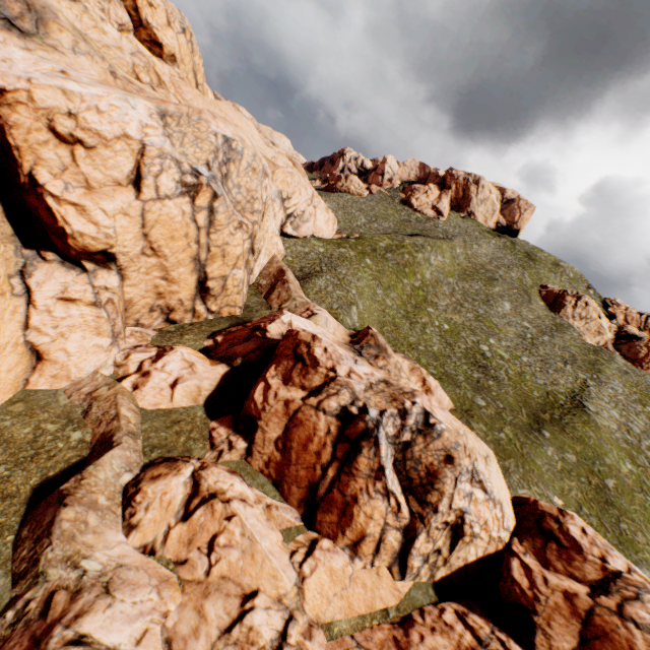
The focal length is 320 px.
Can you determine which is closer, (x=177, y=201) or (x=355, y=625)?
(x=355, y=625)

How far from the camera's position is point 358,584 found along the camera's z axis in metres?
14.8

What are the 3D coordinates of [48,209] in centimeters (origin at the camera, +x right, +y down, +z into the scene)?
(-1486, -619, 1745)

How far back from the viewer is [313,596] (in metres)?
13.7

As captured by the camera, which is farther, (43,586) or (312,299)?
(312,299)

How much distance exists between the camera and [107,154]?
728 inches

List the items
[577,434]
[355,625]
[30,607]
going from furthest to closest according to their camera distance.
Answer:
[577,434]
[355,625]
[30,607]

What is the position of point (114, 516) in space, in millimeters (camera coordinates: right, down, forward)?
(-8729, 7929, 13461)

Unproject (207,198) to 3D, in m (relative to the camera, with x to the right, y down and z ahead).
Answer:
(-8.28, -8.92, 22.94)

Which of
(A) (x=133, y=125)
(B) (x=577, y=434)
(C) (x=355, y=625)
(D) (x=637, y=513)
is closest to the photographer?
(C) (x=355, y=625)

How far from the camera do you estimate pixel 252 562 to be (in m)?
13.6

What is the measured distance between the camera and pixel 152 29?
3525 cm

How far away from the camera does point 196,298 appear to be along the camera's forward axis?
26703mm

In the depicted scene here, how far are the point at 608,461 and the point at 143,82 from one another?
55.3m

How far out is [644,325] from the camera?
7294cm

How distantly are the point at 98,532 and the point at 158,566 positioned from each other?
270 centimetres

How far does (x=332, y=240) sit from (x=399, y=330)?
60.1ft

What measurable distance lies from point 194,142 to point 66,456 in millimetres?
20390

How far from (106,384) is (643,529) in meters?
40.4

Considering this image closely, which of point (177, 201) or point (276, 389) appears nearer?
point (276, 389)

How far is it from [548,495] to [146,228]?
3523cm

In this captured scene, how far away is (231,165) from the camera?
25500 millimetres

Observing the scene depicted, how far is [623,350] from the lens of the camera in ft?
189
